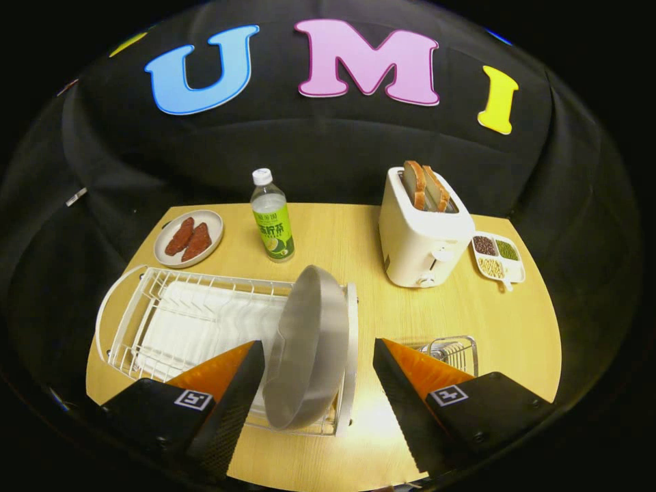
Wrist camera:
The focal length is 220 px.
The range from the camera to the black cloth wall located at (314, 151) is 20.4in.
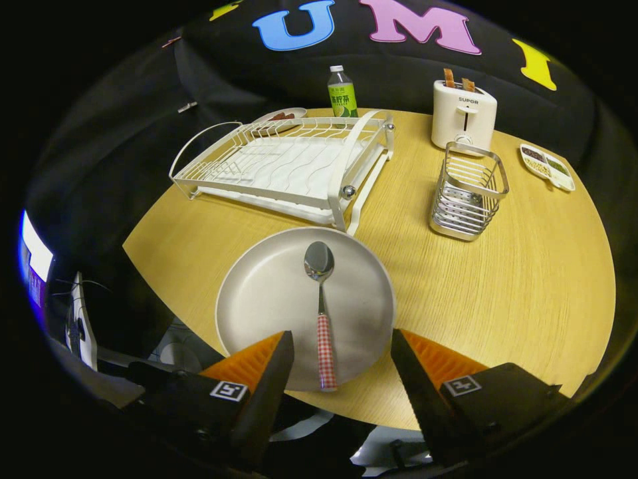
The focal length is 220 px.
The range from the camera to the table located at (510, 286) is 6.8in.
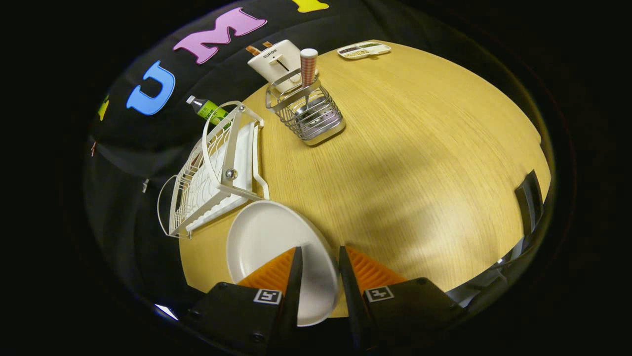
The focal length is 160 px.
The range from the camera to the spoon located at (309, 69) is 4.2in.
